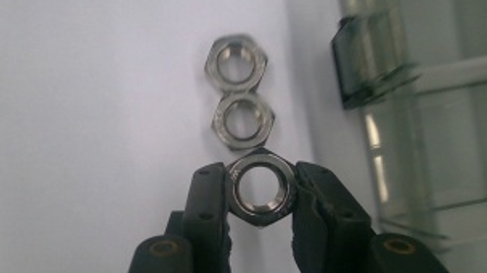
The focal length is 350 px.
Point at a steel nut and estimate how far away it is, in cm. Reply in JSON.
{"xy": [259, 214], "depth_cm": 10.1}
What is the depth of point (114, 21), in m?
0.139
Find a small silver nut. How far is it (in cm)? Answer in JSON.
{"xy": [235, 45], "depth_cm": 13.0}
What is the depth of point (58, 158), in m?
0.139
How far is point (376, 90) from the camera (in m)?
0.107
